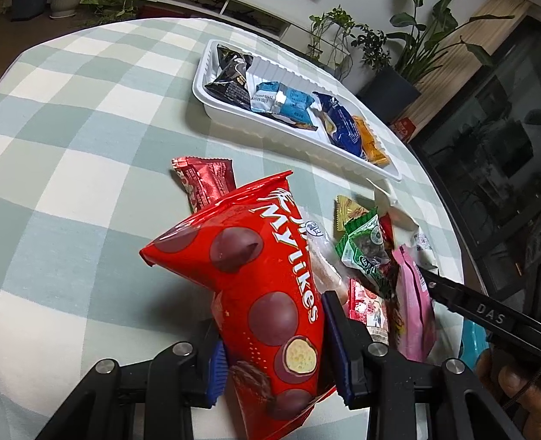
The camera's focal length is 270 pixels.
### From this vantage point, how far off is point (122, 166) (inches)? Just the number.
6.3

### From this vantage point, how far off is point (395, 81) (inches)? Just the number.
70.2

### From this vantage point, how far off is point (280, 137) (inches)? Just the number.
9.7

